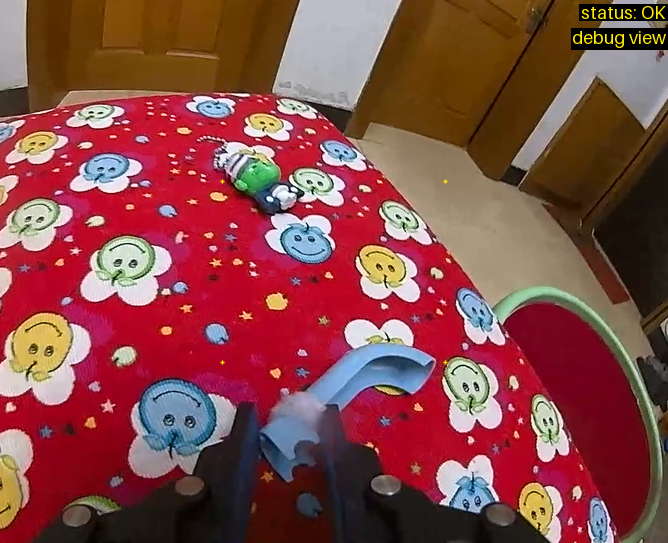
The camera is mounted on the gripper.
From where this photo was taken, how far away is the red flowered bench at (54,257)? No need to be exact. approx. 0.13 m
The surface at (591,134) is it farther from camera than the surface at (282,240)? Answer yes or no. yes
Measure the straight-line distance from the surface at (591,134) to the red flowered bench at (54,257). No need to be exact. approx. 2.45 m
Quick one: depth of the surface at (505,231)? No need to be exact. approx. 1.59 m
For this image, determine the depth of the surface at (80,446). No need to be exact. approx. 0.09 m
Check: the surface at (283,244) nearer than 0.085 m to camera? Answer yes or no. no
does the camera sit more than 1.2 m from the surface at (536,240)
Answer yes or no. yes
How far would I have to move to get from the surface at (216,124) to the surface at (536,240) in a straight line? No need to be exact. approx. 1.81 m
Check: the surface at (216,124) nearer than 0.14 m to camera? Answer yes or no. no
